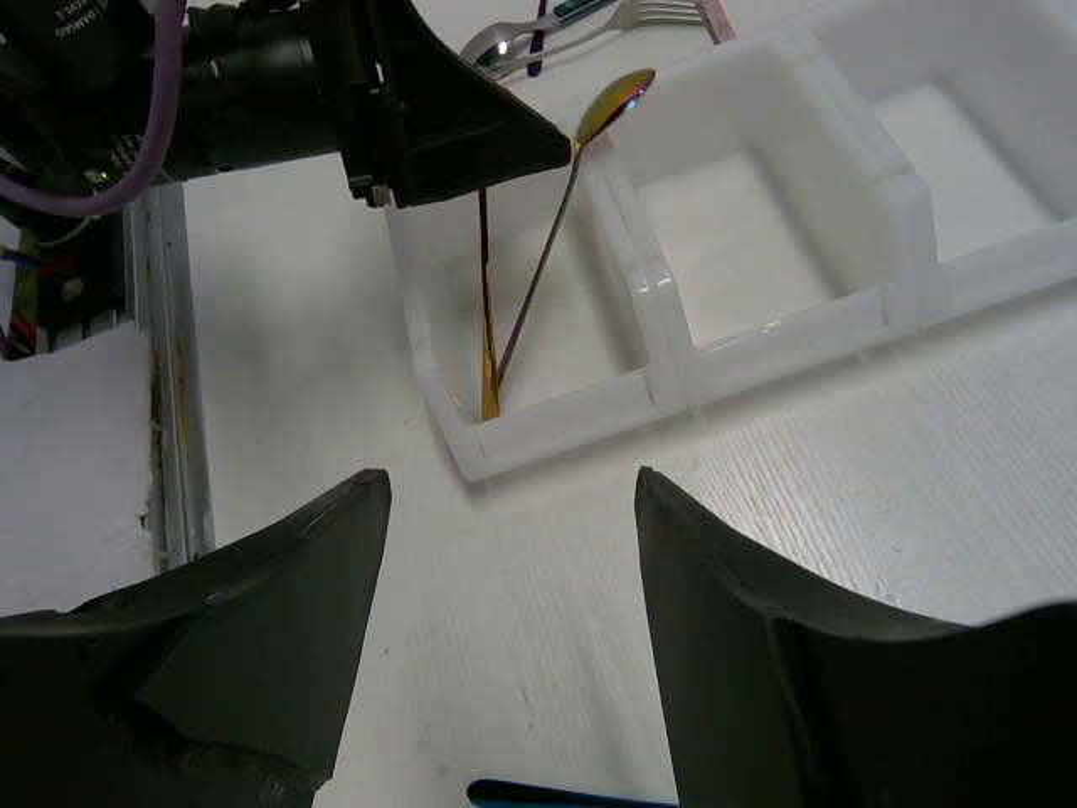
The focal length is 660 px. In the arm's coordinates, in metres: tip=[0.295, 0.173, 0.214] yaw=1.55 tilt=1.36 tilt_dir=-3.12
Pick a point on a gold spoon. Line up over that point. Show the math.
Gold spoon: at (623, 93)
Spot straight below the gripper: (610, 628)
Error right in the picture ≈ 0.030 m
Error up in the picture ≈ 0.234 m
Picture right, in the arm's axes = (cos(yaw), sin(yaw)) = (cos(1.55), sin(1.55)) = (0.021, 1.000)
Picture up, in the arm's axes = (-sin(yaw), cos(yaw)) = (-1.000, 0.021)
Move = error right × picture right + error up × picture up = 0.030 × (0.021, 1.000) + 0.234 × (-1.000, 0.021) = (-0.233, 0.035) m
New position = tip + move = (0.295, 0.173) + (-0.233, 0.035) = (0.062, 0.208) m
Length of the move = √((-0.233)² + 0.035²) = 0.236 m
Lined up already (within 0.02 m)? 0.236 ≥ 0.02, so no
